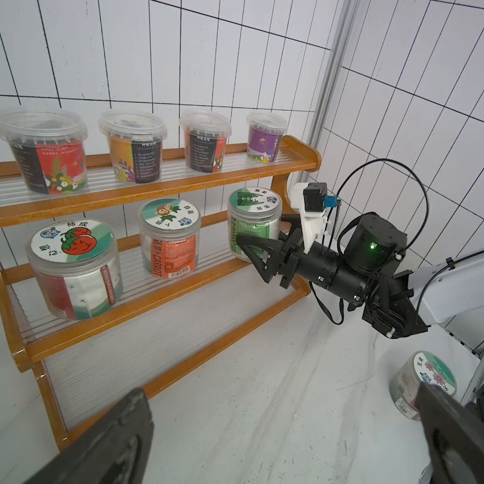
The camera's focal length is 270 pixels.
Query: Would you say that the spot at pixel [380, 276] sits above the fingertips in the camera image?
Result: Yes.
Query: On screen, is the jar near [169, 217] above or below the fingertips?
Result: In the picture, the jar near [169, 217] is above the fingertips.
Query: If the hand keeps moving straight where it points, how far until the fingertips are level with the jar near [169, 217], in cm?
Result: 28.3 centimeters in the pointing direction.
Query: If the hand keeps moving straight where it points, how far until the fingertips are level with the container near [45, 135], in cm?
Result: 19.6 centimeters in the pointing direction.
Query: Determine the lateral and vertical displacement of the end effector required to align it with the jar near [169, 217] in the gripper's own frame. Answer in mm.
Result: Move 149 millimeters left and 50 millimeters down.
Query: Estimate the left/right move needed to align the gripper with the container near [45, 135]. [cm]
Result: It's 20.9 centimeters left.
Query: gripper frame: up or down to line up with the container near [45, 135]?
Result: It's up in the gripper's frame.
